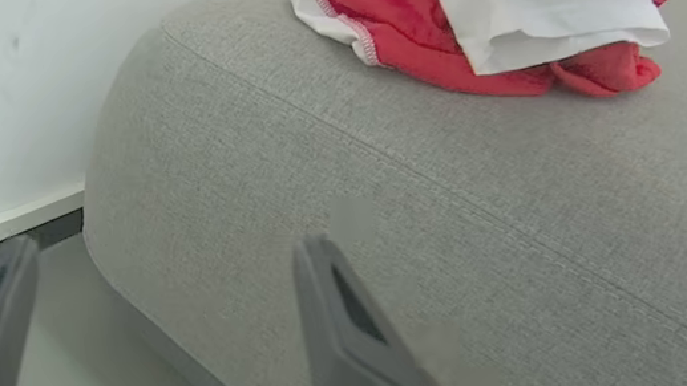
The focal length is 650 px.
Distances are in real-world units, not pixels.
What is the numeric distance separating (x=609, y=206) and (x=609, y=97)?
0.114 m

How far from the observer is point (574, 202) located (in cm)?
38.1

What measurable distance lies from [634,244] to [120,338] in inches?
17.23

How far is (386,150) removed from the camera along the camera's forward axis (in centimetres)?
39.6

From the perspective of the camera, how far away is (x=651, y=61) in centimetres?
49.8

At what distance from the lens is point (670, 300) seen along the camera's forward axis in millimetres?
355

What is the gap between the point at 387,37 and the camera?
1.390ft

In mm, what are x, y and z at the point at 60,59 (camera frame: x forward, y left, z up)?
(561, 257, 128)

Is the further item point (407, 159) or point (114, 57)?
point (114, 57)

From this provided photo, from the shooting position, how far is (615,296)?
1.172 feet

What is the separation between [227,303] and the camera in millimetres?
440

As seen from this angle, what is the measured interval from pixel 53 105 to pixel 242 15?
23.3 cm

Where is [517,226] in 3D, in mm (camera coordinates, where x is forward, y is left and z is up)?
(373, -89, -18)

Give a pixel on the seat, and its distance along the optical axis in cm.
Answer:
(573, 261), 36.4 cm

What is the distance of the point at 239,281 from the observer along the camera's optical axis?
429mm

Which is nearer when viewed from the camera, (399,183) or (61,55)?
(399,183)

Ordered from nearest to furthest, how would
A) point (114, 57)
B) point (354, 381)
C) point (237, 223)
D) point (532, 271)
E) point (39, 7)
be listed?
point (354, 381) → point (532, 271) → point (237, 223) → point (39, 7) → point (114, 57)
